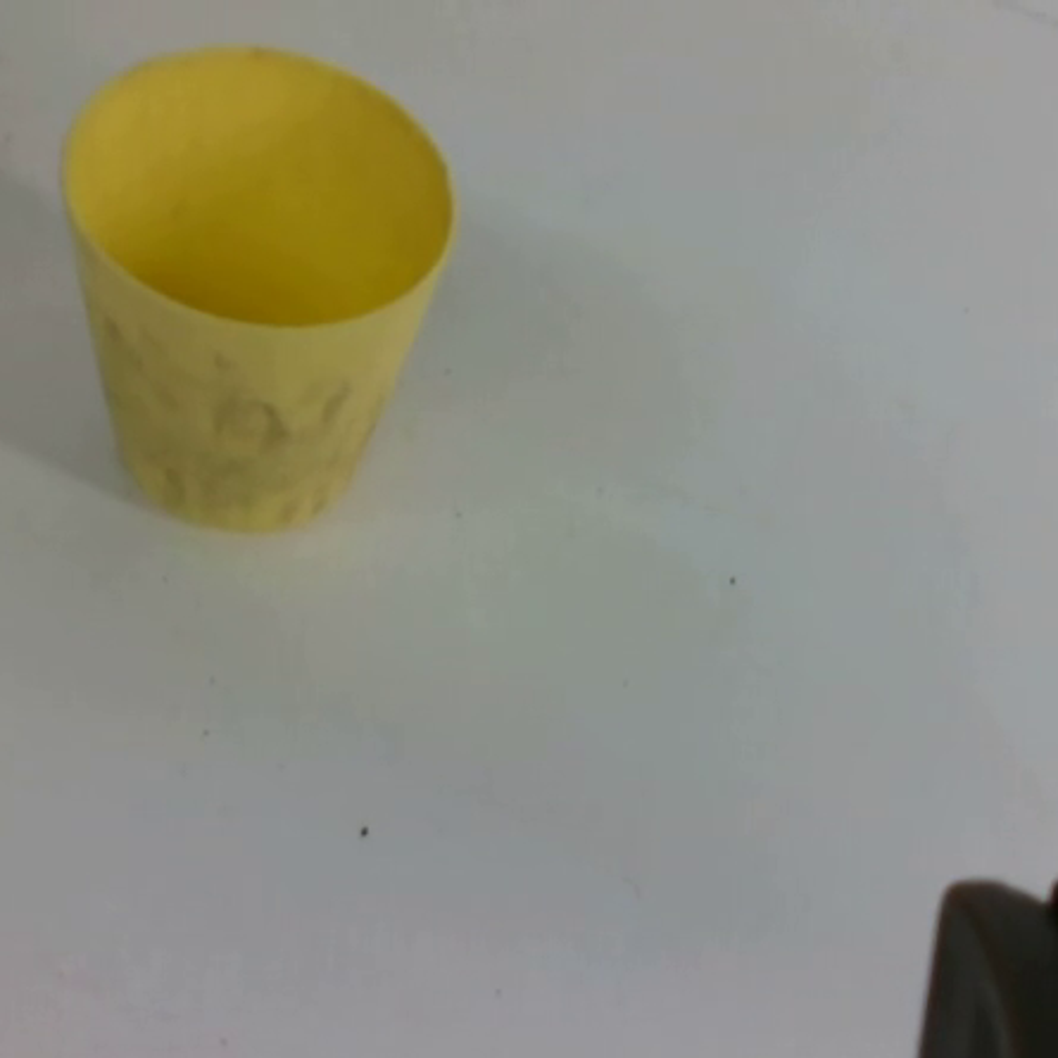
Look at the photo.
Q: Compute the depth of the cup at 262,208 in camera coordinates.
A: It's roughly 12.9 inches from the lens.
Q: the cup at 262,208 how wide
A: 2.9 inches
